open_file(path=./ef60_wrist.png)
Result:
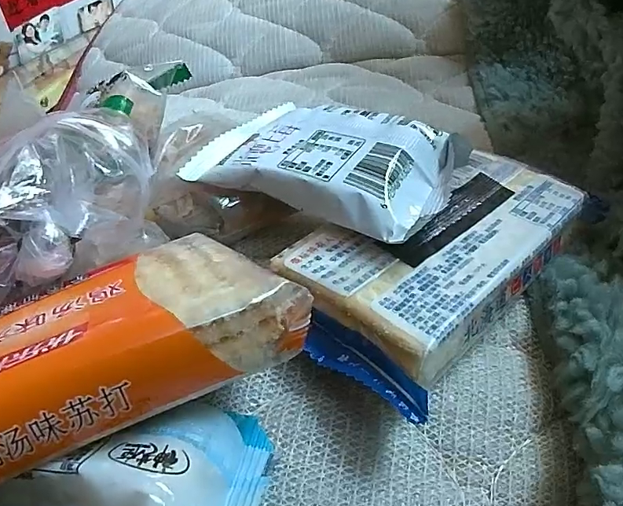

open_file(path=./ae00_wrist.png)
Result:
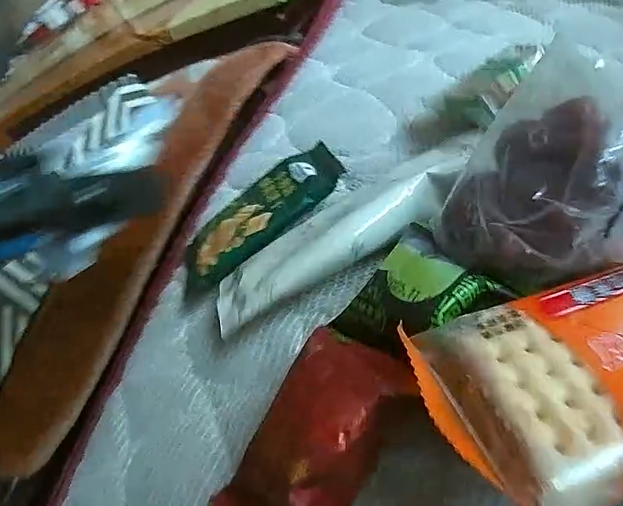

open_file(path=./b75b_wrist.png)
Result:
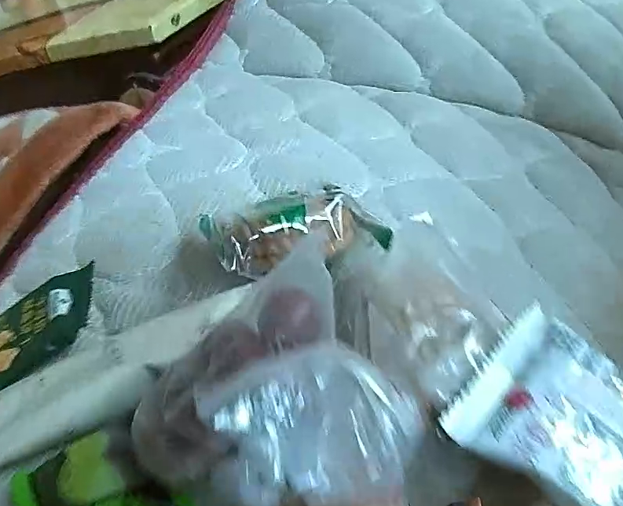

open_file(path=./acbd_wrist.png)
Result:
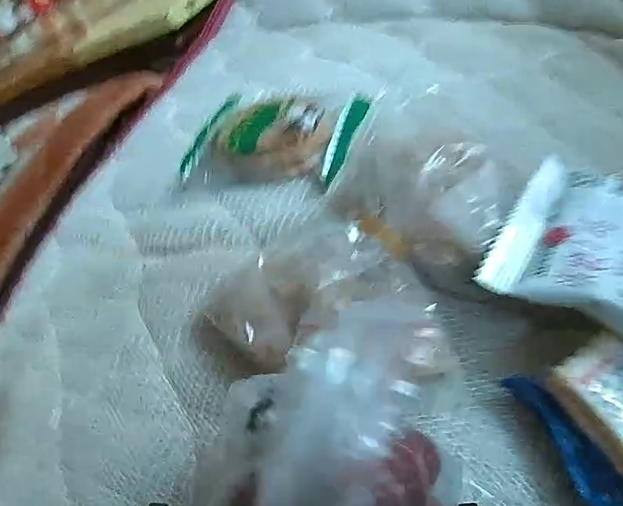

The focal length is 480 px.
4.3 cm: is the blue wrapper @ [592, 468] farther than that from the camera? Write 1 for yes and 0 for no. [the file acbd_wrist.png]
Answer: 1
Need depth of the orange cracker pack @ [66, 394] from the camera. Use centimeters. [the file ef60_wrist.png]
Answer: The camera sees the orange cracker pack @ [66, 394] at a depth of 7.5 cm.
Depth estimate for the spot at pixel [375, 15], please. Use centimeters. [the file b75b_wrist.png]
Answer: The image puts the spot at pixel [375, 15] at a depth of 34.2 cm.
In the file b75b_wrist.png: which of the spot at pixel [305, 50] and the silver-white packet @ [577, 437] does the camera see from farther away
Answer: Looking at the spot at pixel [305, 50] and the silver-white packet @ [577, 437], the one further back is the spot at pixel [305, 50].
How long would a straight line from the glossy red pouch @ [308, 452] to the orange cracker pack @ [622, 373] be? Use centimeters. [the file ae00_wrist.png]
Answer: Measured in 3D, the distance from the glossy red pouch @ [308, 452] to the orange cracker pack @ [622, 373] is 8.7 cm.
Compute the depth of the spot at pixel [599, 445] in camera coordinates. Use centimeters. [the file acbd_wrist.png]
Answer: The camera's distance to the spot at pixel [599, 445] comes out to 10.3 cm.
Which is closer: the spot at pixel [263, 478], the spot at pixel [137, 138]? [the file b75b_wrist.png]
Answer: Of the spot at pixel [137, 138] and the spot at pixel [263, 478], the one nearer the lens is the spot at pixel [263, 478].
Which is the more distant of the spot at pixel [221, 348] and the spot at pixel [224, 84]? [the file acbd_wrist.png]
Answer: In terms of distance to the camera, between the spot at pixel [221, 348] and the spot at pixel [224, 84] the larger belongs to the spot at pixel [224, 84].
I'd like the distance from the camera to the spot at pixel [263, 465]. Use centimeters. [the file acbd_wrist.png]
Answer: In camera coordinates, the spot at pixel [263, 465] has a depth of 9.8 cm.
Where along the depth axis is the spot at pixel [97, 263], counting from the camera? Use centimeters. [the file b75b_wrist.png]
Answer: The spot at pixel [97, 263] is at a depth of 23.1 cm.
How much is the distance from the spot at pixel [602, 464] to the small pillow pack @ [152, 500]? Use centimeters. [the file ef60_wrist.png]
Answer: The vector from the spot at pixel [602, 464] to the small pillow pack @ [152, 500] has a length of 9.5 cm.
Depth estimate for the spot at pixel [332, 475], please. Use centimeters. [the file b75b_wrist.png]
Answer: The z-distance from the camera to the spot at pixel [332, 475] is 9.5 cm.
